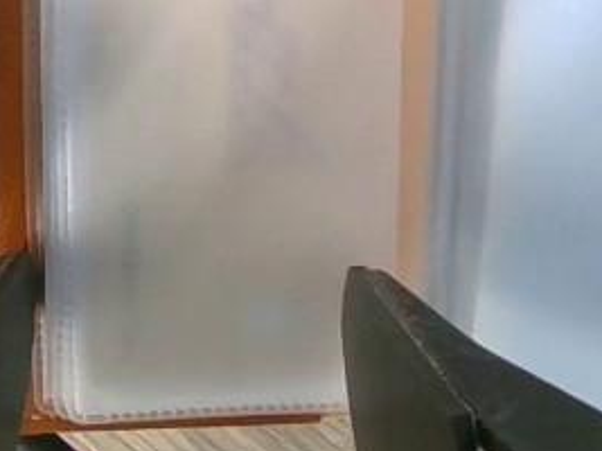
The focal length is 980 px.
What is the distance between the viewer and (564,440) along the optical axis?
0.278ft

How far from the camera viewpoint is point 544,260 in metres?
0.154

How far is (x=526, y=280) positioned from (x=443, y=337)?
0.046 metres

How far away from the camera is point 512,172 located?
0.503 ft

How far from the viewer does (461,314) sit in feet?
0.529

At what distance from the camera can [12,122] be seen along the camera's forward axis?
0.453 ft

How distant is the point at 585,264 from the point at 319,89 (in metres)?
0.048

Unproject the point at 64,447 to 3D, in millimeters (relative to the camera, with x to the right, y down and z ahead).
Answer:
(-53, 50, 216)

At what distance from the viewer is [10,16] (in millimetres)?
135

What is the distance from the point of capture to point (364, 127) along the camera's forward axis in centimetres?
15.0

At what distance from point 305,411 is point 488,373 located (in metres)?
0.062

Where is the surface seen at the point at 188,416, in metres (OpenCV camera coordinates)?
(-0.018, 0.030, 0.155)

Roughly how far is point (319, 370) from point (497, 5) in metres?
0.063

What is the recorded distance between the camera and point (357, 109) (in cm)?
14.9

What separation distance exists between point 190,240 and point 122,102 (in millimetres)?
23

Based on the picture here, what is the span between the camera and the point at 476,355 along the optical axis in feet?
0.357

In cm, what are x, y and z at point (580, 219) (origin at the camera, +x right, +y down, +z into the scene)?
(4.1, -0.1, 15.0)
